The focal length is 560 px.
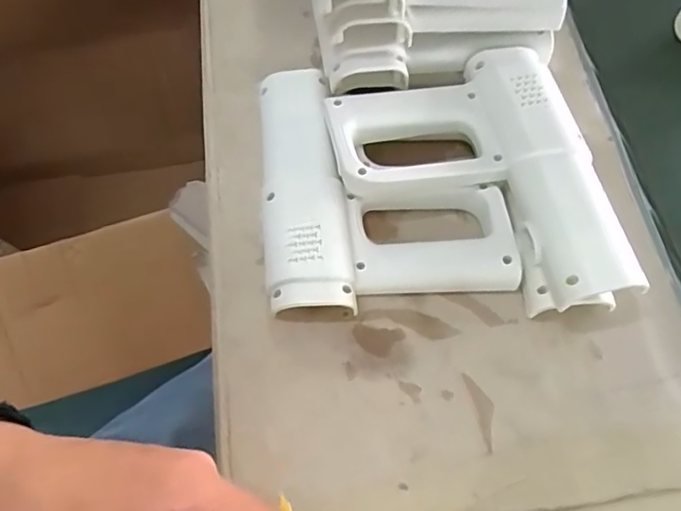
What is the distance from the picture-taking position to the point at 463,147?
462 mm

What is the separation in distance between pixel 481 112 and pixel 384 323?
17.5 centimetres

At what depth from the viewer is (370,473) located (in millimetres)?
369

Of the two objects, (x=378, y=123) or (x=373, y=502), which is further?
(x=378, y=123)

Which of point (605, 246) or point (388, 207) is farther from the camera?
point (388, 207)

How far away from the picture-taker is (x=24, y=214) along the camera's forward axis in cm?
136.8

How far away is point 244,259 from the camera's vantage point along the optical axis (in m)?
0.42

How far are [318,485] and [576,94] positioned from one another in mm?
378

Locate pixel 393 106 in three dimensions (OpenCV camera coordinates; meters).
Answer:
(0.040, -0.114, 0.431)

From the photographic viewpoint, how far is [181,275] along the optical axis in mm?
800

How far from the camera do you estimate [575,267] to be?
1.192 feet

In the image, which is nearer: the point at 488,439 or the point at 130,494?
the point at 130,494

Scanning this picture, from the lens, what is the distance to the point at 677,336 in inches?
15.58

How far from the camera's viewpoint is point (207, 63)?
1.661 feet

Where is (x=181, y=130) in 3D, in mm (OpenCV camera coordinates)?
(-371, -291, 1326)

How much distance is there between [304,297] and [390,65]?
191 mm

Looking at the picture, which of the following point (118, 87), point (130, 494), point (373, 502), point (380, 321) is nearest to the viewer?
point (130, 494)

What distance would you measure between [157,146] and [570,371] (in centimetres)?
116.7

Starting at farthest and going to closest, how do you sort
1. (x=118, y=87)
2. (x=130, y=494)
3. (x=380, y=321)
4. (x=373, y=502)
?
(x=118, y=87) > (x=380, y=321) > (x=373, y=502) > (x=130, y=494)

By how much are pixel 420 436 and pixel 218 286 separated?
0.593ft

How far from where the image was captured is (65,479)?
236mm

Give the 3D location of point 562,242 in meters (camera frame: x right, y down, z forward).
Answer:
(0.149, -0.009, 0.376)

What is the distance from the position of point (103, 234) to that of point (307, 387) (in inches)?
20.96
